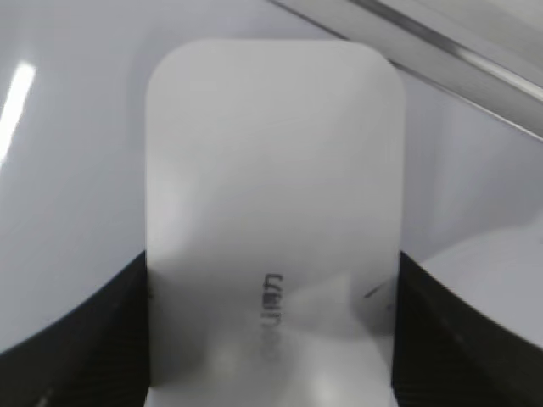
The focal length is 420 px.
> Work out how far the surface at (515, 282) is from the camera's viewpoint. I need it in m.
Estimated at 0.121 meters.
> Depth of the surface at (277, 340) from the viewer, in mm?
The camera is 100 millimeters from the surface at (277, 340).
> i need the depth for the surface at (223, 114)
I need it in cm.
About 9.5 centimeters from the camera.
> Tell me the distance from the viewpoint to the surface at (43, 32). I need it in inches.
About 4.4 inches from the camera.
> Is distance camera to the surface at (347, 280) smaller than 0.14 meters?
Yes.
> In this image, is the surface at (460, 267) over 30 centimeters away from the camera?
No.
